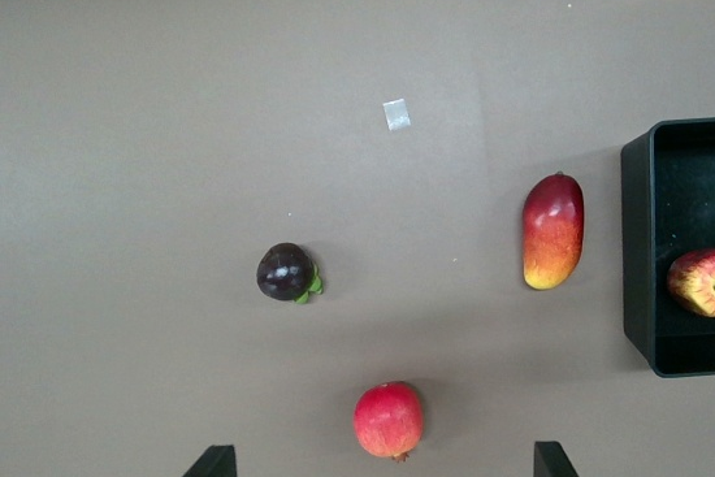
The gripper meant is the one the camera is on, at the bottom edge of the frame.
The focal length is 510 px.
**Question:** how far the box @ (633, 260) from gripper fingers
Give it in m.
**Answer:** 0.440 metres

